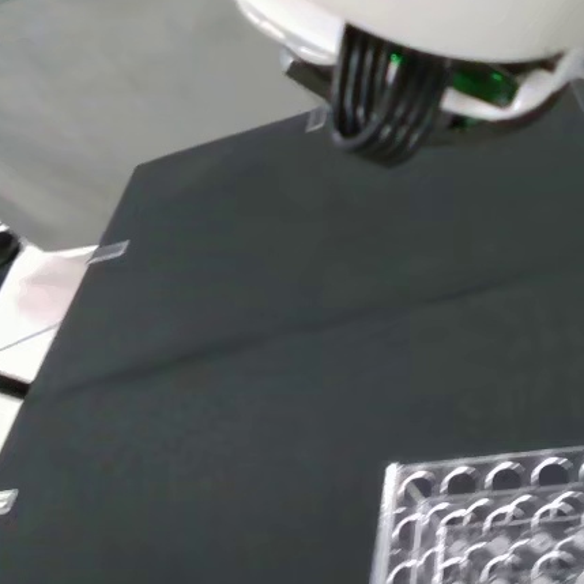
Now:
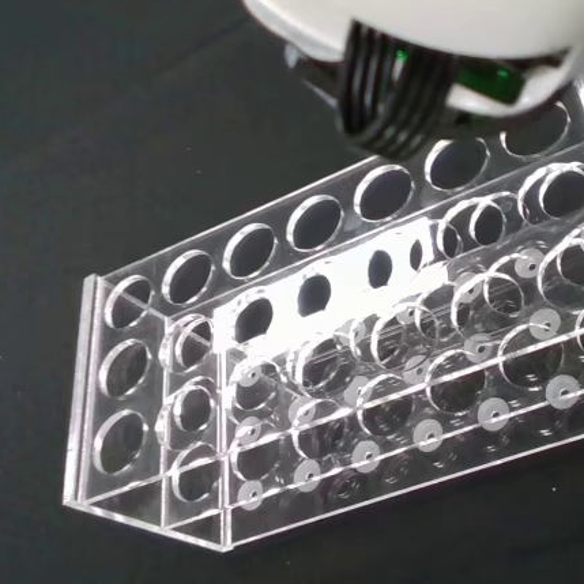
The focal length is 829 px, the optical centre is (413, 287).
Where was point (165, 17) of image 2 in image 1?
[426, 264]
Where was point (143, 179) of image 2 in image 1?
[395, 381]
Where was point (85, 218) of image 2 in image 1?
[346, 397]
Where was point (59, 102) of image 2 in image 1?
[335, 303]
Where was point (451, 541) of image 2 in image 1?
out of view
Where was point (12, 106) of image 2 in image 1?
[297, 295]
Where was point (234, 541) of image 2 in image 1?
out of view
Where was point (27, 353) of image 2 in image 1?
[289, 486]
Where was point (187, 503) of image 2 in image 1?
out of view
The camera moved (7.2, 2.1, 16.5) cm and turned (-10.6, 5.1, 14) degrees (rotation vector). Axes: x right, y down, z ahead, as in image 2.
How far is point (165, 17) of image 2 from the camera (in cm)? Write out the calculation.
Same point in image 1: (426, 264)
Lens distortion: small
With the camera's turn undone = (426, 264) rotated by (10.6, -5.1, -14) degrees = (327, 116)
Disparity in x = 327 − 165 = 162 px
Pixels from centre = 327 − 413 = -86 px
Depth = (focal length × move right − pixels from centre × move ahead) / disparity = (829 × 7.2 − (-86) × 16.5) / 162 = (5968.8 − (-1419)) / 162 = 7387.8 / 162 = 45.6 cm
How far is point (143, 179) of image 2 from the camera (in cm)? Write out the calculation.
Same point in image 1: (395, 381)
Lens distortion: small
With the camera's turn undone = (395, 381) rotated by (10.6, -5.1, -14) degrees = (326, 239)
Disparity in x = 326 − 143 = 183 px
Pixels from centre = 326 − 413 = -87 px
Depth = (focal length × move right − pixels from centre × move ahead) / disparity = (829 × 7.2 − (-87) × 16.5) / 183 = (5968.8 − (-1435.5)) / 183 = 7404.3 / 183 = 40.5 cm
